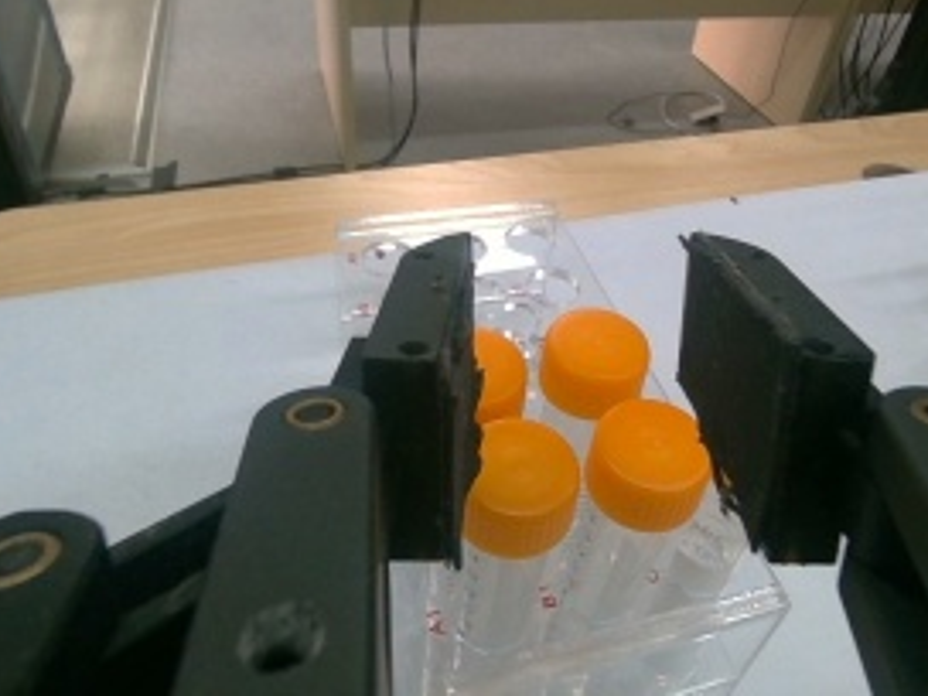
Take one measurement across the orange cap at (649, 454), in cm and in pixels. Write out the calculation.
Real size ≈ 2.2 cm
Edges: (649, 400), (649, 530)
Size in pixels = 530 − 400 = 130 px
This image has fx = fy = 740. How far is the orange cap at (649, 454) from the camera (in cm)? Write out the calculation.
Distance = focal length × real size ÷ size in pixels = 740 × 2.2 ÷ 130 = 12.5 cm
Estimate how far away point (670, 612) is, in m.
0.154
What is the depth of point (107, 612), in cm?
6.0
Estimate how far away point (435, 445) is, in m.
0.079
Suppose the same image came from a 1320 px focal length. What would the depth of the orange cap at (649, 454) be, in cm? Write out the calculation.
Distance = focal length × real size ÷ size in pixels = 1320 × 2.2 ÷ 130 = 22.3 cm
